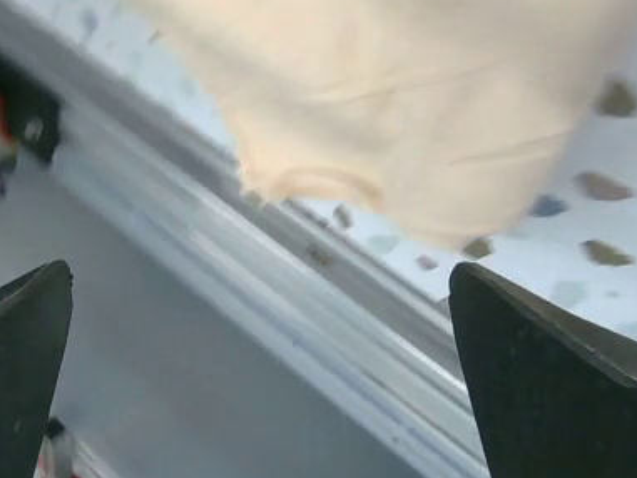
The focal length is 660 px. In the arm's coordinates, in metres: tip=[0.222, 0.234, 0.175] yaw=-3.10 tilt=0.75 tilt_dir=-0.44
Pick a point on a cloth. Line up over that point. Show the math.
Cloth: at (331, 19)
Spot straight below the gripper: (528, 71)
Gap right in the image ≈ -0.051 m
Gap up in the image ≈ 0.026 m
Image right, in the arm's axes = (cos(yaw), sin(yaw)) = (cos(-3.10), sin(-3.10)) = (-0.999, -0.042)
Image up, in the arm's axes = (-sin(yaw), cos(yaw)) = (0.042, -0.999)
Move = gap right × image right + gap up × image up = -0.051 × (-0.999, -0.042) + 0.026 × (0.042, -0.999) = (0.052, -0.024) m
New position = tip + move = (0.222, 0.234) + (0.052, -0.024) = (0.274, 0.210) m
Length of the move = √(0.052² + (-0.024)²) = 0.057 m
Already lined up (within 0.02 m)? 0.057 ≥ 0.02, so no
